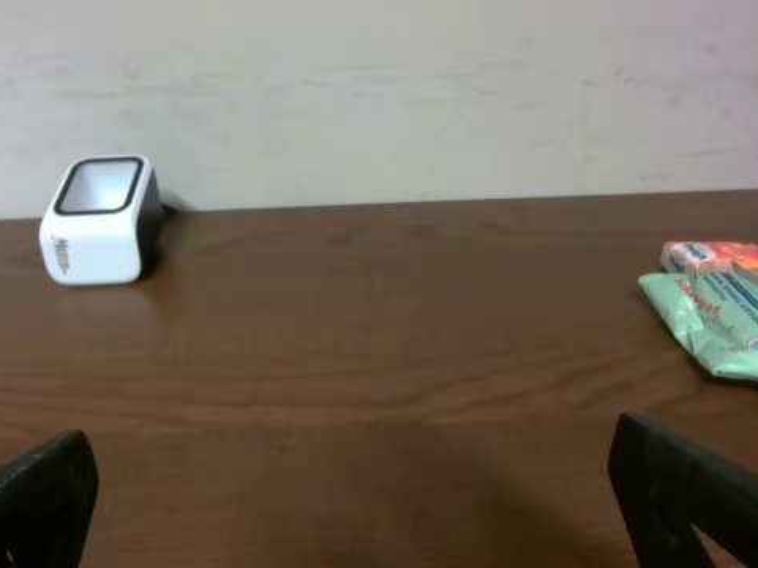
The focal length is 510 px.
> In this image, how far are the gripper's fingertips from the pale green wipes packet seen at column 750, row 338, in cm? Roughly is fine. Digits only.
34
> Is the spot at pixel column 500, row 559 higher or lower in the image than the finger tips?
lower
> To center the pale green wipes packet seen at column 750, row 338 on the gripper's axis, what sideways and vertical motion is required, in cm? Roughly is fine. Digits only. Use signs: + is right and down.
[26, 9]
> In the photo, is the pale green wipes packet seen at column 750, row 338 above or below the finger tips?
above
